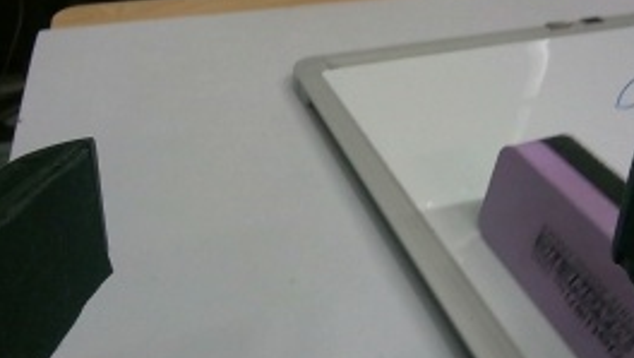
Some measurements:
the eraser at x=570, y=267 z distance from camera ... 18 centimeters
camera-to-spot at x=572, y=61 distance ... 36 centimeters
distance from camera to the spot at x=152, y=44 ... 38 centimeters
